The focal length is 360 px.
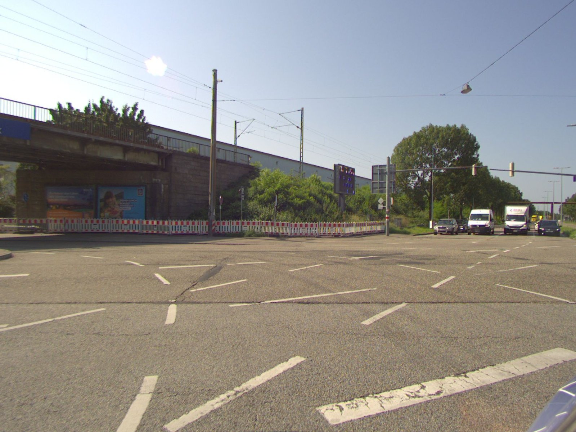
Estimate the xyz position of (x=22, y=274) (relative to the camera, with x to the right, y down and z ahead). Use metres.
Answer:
(-6.20, 1.31, 8.28)

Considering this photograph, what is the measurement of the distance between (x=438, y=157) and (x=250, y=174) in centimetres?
2402

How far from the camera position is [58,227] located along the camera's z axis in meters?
25.6

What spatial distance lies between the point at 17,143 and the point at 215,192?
14775 millimetres

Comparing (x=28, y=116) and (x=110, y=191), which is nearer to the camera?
(x=28, y=116)

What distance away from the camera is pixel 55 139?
21943 mm

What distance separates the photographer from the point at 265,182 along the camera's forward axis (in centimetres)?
3087

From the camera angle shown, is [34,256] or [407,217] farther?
[407,217]

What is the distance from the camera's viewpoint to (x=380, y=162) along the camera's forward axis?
3096 cm

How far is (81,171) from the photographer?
27091 millimetres

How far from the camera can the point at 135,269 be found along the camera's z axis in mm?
8868

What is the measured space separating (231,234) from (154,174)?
7.65 meters

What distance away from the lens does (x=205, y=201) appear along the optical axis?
30674 millimetres

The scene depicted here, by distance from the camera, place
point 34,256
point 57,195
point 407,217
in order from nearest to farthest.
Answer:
point 34,256 < point 57,195 < point 407,217

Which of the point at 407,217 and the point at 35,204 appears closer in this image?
the point at 35,204

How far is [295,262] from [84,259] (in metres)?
6.52

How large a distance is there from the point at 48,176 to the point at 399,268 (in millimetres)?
28057

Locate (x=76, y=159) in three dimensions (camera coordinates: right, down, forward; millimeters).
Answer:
(-15681, -4049, 26316)

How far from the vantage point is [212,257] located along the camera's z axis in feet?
37.9

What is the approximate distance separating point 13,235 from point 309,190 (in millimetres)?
23099

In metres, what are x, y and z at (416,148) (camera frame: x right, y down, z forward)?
(15.88, -8.08, 44.37)

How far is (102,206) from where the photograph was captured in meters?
26.9

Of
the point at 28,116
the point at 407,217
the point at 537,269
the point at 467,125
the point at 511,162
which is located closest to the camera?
the point at 537,269
